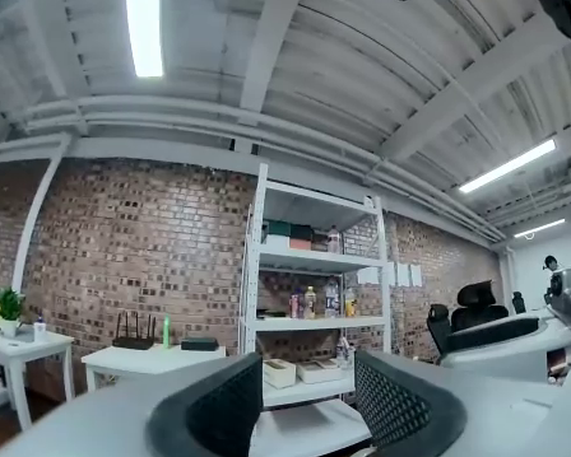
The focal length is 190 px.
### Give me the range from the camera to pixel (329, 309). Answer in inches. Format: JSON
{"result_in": 44.3}

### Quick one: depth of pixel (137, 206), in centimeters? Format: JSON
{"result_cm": 152.3}

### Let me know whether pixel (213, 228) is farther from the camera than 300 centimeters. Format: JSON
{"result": false}

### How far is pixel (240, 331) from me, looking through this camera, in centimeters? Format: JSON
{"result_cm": 136.5}

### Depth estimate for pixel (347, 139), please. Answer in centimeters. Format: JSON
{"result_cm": 218.7}

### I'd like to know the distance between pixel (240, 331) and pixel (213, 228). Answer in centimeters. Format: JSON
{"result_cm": 89.2}

